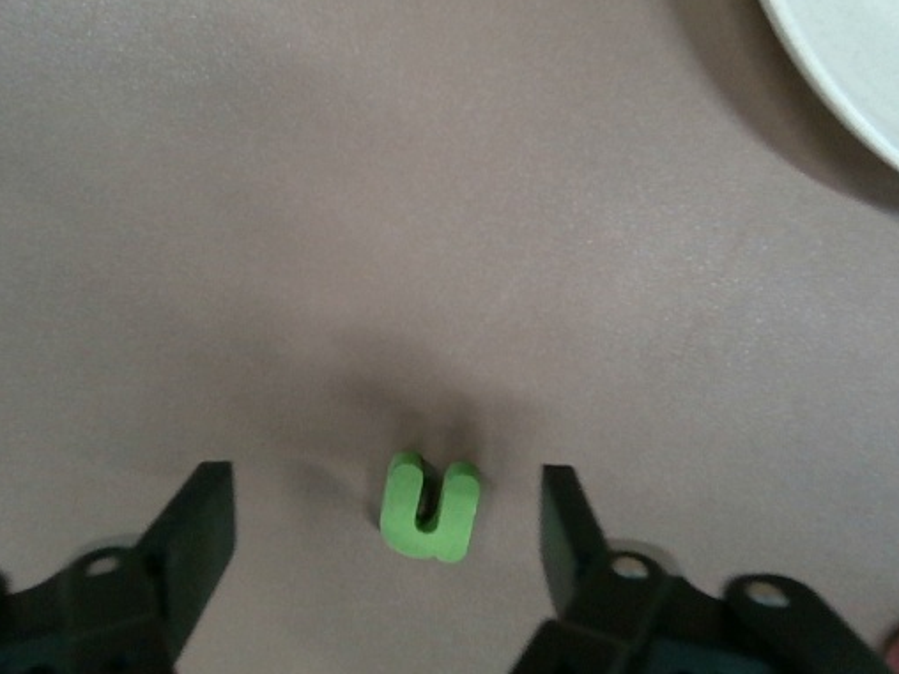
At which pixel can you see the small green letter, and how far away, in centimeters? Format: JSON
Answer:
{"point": [432, 505], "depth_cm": 17.4}
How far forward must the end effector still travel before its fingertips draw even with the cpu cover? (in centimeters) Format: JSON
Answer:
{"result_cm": null}
